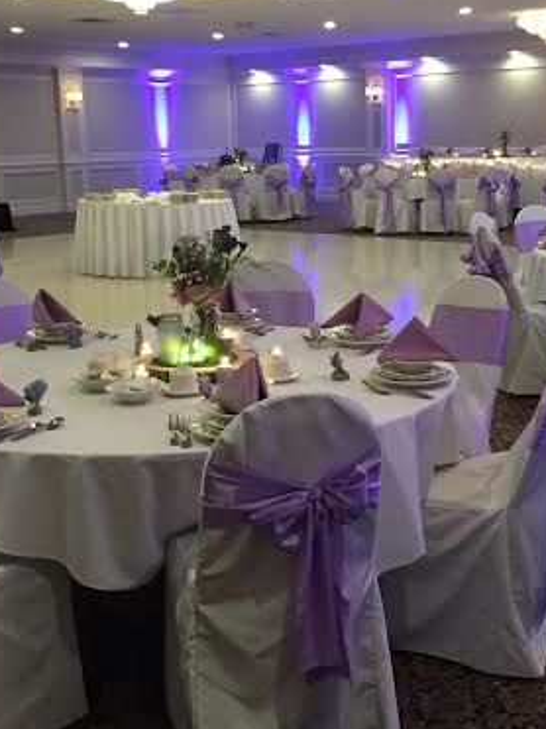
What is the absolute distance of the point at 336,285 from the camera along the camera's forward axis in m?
10.1

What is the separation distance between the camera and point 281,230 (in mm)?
15628

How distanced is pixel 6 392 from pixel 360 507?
1.03m

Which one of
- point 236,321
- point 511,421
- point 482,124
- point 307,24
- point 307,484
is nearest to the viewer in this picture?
point 307,484

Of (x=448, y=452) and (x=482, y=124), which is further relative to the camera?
(x=482, y=124)

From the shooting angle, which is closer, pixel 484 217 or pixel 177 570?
pixel 177 570

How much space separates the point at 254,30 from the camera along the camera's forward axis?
639 inches

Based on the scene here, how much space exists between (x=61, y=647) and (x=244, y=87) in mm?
20875

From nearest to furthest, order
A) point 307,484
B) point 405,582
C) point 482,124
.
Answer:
point 307,484 → point 405,582 → point 482,124

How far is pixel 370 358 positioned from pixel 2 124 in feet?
55.9

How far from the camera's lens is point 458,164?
53.4 feet

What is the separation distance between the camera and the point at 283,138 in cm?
2214

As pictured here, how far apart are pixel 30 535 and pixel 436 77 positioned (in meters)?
18.3

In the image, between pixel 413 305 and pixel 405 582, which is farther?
pixel 413 305

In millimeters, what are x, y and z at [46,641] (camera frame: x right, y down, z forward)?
(-570, 696, 2789)

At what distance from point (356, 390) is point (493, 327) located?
1.04m

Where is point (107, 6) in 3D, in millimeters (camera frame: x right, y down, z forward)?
(-2006, -4325, 12993)

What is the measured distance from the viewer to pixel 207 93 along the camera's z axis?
883 inches

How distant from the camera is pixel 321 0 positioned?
12.6 m

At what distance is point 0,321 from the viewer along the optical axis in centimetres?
451

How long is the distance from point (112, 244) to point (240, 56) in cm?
1184

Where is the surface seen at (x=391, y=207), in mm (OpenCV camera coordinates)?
(1650, -2183, 14853)

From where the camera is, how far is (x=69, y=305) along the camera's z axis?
9.39 metres
